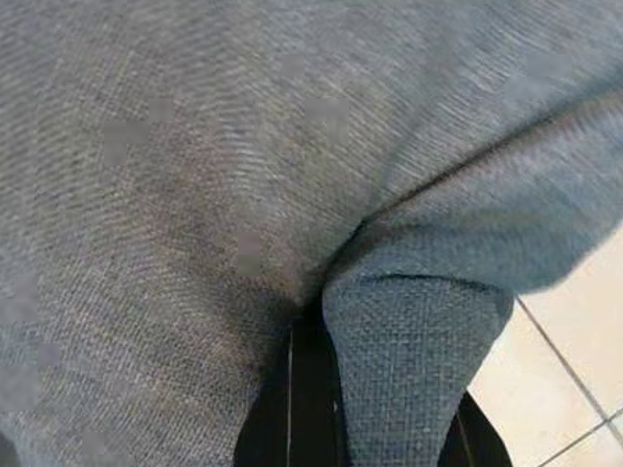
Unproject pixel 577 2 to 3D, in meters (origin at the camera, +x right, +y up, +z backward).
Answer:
(0.034, 0.029, -0.072)

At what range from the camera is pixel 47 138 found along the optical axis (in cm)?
6.8

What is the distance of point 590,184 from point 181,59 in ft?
0.193

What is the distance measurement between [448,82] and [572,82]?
0.017 meters

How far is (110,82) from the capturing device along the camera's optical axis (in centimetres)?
6.7

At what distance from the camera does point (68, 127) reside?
6.8 cm

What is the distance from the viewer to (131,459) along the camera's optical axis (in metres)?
0.094

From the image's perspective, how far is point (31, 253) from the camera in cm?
7.5

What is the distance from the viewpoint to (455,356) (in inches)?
2.90

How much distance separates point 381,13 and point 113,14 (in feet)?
0.103

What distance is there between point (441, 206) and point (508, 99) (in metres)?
0.017

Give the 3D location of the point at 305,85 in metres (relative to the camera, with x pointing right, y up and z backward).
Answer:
(-0.001, 0.018, -0.070)

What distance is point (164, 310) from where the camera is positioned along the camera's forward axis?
0.274 ft

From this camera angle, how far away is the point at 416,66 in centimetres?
7.1

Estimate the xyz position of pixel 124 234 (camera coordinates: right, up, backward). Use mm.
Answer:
(-26, 0, -76)

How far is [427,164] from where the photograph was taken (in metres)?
0.078

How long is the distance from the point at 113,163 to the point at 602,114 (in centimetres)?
6.6
